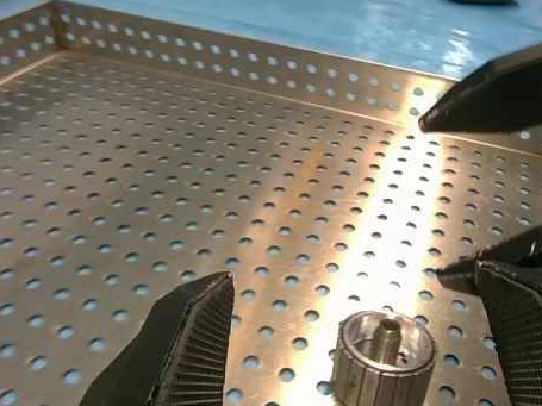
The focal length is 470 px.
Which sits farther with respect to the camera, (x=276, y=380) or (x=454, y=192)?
(x=454, y=192)

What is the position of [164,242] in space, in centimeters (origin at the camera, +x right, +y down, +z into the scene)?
(-5.0, 1.9, 23.1)

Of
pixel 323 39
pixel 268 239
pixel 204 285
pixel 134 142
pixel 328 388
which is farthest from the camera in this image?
pixel 323 39

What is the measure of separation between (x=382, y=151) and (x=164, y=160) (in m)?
0.133

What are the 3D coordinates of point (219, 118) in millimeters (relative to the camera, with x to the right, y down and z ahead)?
(-33, -56, 320)

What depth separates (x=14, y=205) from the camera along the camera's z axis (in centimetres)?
24.6

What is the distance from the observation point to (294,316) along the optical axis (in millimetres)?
199

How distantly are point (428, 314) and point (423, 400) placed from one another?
0.145 ft

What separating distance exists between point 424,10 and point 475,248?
1.160 ft

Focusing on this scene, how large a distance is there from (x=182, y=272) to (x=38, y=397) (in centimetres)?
7.3

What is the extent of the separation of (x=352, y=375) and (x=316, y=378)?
0.019 metres

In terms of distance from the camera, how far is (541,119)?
161 mm

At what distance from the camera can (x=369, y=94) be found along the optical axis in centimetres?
31.9

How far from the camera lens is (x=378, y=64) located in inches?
12.12

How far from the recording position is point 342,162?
284 millimetres

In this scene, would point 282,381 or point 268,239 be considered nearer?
point 282,381

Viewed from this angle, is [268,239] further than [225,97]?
No

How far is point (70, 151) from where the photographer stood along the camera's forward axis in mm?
283

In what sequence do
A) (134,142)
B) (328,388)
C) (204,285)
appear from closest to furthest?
(204,285) < (328,388) < (134,142)

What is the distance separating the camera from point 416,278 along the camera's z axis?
0.217m

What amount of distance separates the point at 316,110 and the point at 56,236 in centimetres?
18.7

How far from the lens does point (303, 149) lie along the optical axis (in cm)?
29.7

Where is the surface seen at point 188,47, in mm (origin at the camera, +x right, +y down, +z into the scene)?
(-59, -114, 352)
